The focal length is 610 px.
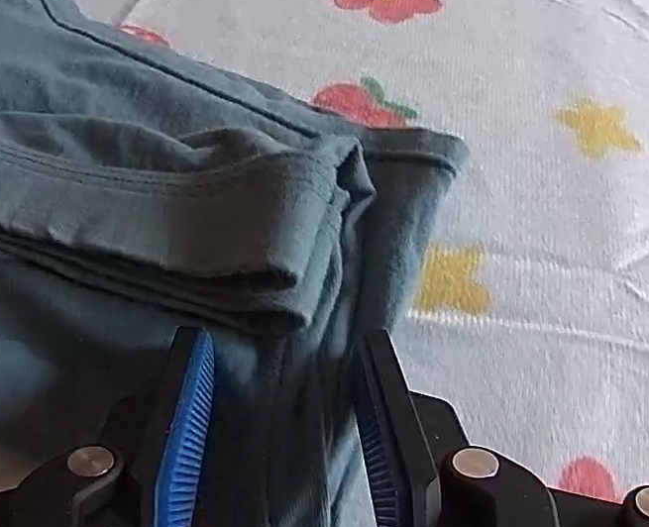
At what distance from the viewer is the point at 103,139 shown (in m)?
0.164

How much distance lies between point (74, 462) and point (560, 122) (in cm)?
19.9

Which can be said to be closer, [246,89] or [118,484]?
[118,484]

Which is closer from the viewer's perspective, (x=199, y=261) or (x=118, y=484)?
(x=118, y=484)

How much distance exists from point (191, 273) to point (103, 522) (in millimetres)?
72

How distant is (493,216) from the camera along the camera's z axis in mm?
191

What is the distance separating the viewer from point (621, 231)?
18.7 cm

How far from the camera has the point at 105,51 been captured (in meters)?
0.203

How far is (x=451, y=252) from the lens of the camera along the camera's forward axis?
0.183 m

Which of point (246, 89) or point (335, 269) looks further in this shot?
point (246, 89)

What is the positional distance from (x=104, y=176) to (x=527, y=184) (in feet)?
0.433

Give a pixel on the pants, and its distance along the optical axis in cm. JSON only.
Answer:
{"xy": [87, 211], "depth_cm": 14.9}

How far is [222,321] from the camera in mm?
139

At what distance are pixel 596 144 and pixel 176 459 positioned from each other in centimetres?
18.6

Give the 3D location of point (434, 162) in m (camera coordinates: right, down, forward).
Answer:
(0.030, -0.027, 0.165)

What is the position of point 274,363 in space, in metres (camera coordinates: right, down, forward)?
(-0.011, 0.022, 0.135)

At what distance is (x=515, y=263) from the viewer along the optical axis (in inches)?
7.11

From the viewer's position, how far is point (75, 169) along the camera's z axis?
157 millimetres
